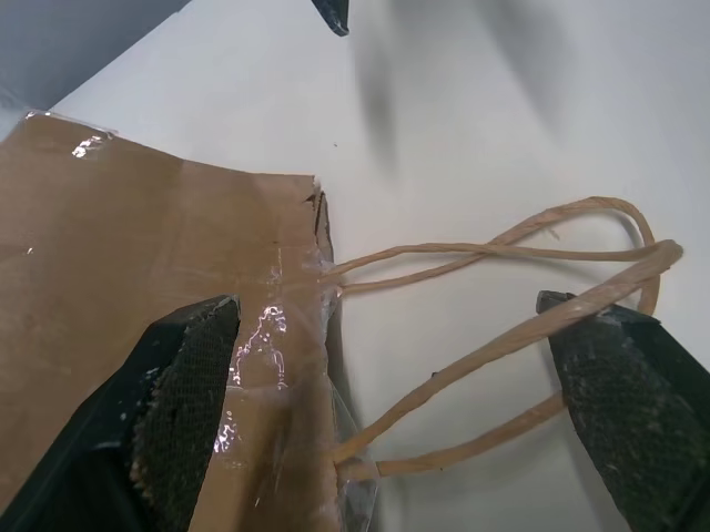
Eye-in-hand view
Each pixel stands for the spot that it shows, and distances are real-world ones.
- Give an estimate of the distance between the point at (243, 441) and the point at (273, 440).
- 0.008 meters
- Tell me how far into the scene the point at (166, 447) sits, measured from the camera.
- 0.065 meters
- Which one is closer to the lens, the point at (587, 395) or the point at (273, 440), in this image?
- The point at (587, 395)
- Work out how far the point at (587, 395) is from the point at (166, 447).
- 0.072 meters
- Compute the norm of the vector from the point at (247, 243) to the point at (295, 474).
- 0.082 meters
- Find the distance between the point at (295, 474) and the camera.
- 0.108 meters
